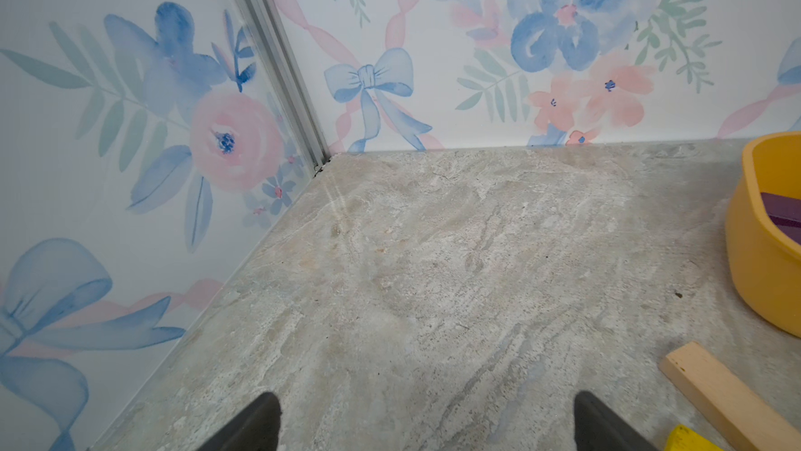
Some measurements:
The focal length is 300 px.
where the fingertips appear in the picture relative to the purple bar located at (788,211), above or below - below
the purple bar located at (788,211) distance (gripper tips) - 0.313 m
